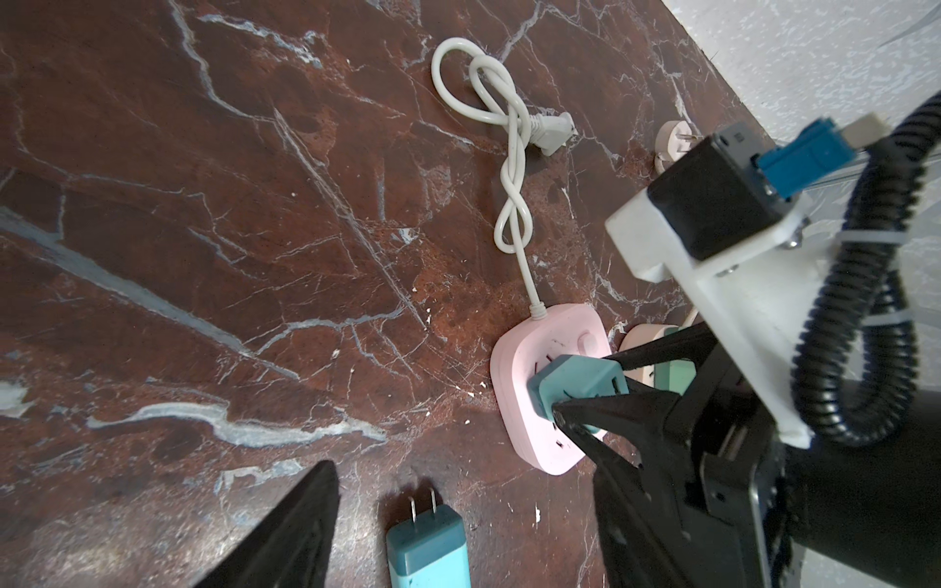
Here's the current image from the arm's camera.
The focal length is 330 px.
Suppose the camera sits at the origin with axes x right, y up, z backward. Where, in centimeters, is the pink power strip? (7.3, -2.6, -23.8)
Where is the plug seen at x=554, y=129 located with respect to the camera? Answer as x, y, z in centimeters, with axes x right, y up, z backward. (6.4, 11.4, -24.6)
